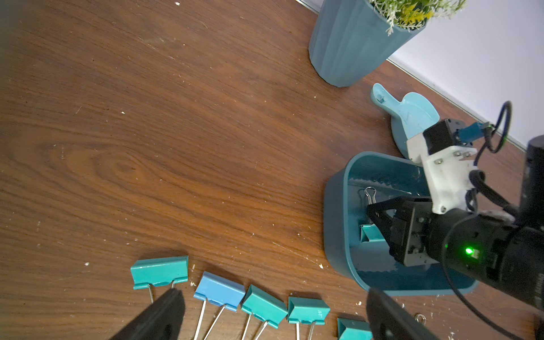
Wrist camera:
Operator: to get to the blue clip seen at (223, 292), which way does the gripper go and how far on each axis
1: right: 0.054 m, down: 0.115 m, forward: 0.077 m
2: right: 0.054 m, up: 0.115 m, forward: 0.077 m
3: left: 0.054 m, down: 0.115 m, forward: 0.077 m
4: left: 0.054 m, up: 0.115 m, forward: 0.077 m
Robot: 3
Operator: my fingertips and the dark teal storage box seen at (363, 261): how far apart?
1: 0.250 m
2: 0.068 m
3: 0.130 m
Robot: 1
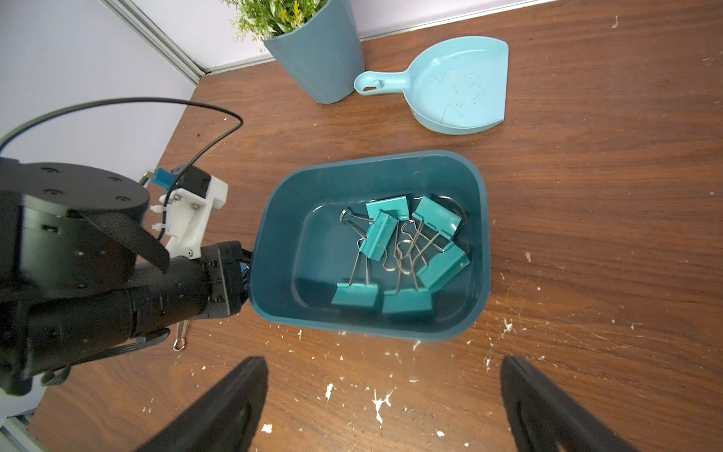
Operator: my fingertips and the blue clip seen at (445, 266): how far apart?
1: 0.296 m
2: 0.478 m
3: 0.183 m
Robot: 3
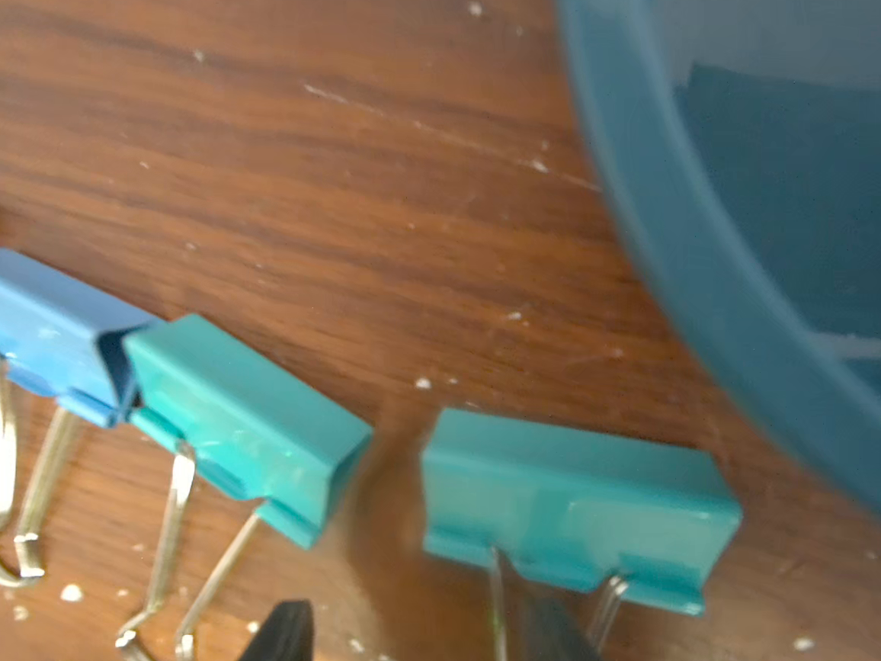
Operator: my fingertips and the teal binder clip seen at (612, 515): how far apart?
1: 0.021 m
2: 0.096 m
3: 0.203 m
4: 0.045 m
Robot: 4
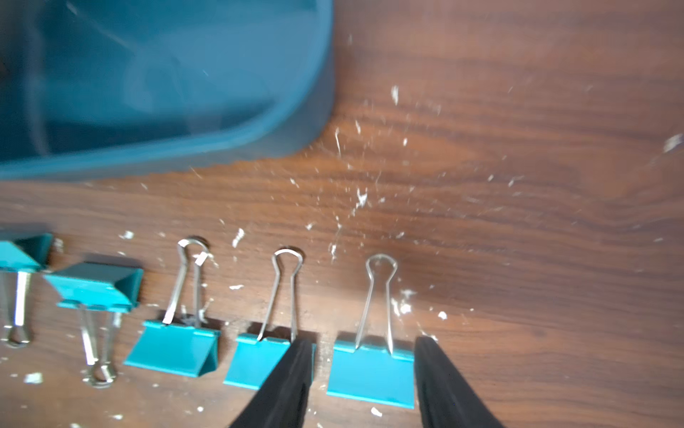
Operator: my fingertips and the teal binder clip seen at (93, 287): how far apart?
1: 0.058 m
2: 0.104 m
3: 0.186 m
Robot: 3
